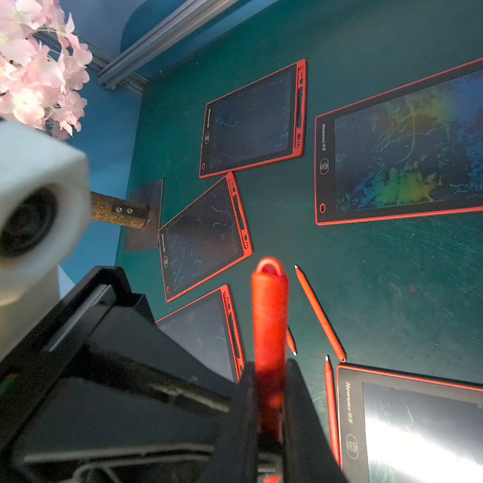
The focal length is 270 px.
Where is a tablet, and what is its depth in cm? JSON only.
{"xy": [448, 145], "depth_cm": 27.9}
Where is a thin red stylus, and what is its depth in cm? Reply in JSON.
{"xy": [327, 366], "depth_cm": 31.4}
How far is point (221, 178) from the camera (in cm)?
48.1
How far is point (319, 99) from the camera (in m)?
0.384
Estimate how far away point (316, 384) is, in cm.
32.0
